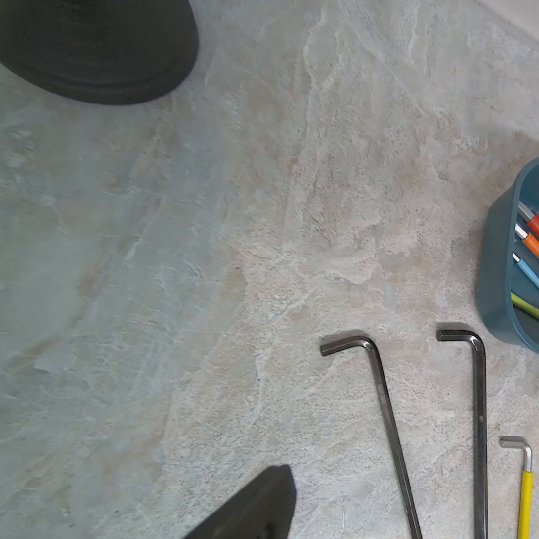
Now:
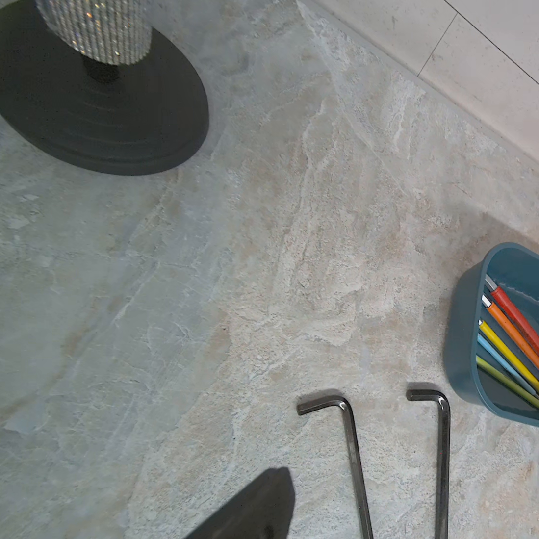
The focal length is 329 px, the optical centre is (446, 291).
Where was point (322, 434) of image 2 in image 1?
[349, 376]
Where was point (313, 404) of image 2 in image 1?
[336, 345]
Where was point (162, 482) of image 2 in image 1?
[191, 421]
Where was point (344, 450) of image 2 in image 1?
[373, 392]
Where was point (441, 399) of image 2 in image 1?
[475, 340]
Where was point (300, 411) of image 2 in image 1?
[323, 352]
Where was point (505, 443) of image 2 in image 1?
out of view
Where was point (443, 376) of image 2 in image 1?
[476, 315]
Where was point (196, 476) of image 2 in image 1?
[225, 415]
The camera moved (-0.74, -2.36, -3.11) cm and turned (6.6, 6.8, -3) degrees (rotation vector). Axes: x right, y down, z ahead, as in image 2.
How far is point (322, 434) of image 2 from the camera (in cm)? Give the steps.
Same point in image 1: (349, 376)
Lens distortion: small, but non-square pixels can throw off triangulation
Depth ≈ 26.4 cm
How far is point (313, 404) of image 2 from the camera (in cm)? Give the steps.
Same point in image 1: (336, 345)
Lens distortion: small, but non-square pixels can throw off triangulation
Depth ≈ 25.6 cm
